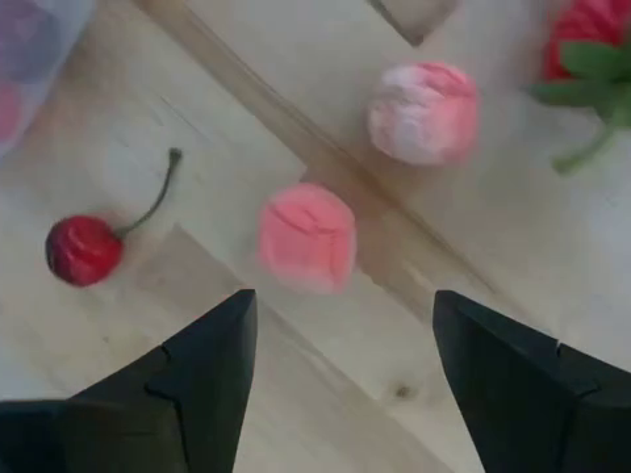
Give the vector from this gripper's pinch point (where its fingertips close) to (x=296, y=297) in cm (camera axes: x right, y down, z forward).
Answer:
(-1.7, 0.1, 3.1)

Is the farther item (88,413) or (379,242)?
(379,242)

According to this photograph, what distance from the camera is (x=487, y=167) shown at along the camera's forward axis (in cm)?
12.0

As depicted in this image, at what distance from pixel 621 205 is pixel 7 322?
0.697ft

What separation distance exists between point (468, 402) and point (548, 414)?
26mm

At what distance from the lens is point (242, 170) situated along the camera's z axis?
13.2 cm

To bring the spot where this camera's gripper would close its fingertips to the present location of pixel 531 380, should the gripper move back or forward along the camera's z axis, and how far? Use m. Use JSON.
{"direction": "back", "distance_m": 0.041}

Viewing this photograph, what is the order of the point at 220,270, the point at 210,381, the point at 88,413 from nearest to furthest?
the point at 88,413, the point at 210,381, the point at 220,270

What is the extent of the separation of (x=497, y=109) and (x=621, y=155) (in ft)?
0.115

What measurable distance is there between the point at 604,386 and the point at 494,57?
0.086 m

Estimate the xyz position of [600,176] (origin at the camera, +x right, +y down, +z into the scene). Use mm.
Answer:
(78, -16, 116)

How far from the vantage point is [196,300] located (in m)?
0.147

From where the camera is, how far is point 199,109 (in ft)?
0.421

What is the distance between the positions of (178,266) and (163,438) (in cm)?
9.7

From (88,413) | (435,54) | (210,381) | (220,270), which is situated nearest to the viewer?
(88,413)

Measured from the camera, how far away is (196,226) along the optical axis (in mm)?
139

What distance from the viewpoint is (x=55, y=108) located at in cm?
13.6

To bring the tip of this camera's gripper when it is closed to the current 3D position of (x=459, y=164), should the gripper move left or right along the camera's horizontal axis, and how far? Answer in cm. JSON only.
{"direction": "right", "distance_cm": 3.0}

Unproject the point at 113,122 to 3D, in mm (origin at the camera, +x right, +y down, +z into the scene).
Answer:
(-63, -36, 134)

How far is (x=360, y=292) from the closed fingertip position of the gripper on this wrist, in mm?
28

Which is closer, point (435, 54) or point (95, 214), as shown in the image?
point (435, 54)

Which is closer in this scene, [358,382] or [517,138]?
[517,138]

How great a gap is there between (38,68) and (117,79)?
0.023m

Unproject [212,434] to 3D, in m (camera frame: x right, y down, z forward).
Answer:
(-0.017, 0.033, 0.070)

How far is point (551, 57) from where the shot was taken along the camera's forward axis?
9.7cm

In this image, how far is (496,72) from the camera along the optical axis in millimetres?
113

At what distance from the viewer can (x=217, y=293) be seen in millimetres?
145
